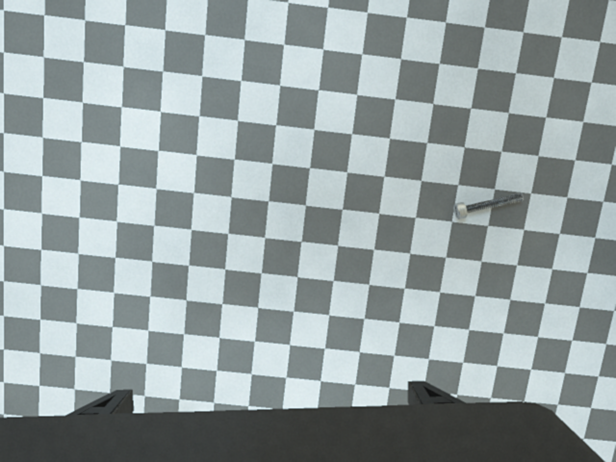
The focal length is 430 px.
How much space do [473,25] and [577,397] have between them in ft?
0.468

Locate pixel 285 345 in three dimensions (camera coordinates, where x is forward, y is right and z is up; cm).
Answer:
(15.9, -0.8, -4.3)

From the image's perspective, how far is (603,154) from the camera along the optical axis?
0.489ft

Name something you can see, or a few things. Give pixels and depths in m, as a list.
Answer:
- bolt (483, 205): 0.147 m

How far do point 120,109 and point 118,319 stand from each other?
0.246 feet

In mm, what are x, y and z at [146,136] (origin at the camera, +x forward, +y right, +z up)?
(146, -55, 33)

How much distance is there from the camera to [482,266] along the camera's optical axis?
6.11 inches

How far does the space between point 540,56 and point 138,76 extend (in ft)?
0.445

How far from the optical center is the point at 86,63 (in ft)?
0.467

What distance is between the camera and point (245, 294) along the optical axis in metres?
0.156

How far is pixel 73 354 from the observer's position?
0.521ft

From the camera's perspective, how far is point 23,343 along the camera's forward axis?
0.158m

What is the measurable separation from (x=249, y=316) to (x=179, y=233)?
1.55 inches

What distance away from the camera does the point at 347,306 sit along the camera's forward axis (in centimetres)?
15.7

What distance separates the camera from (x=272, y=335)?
0.520 feet
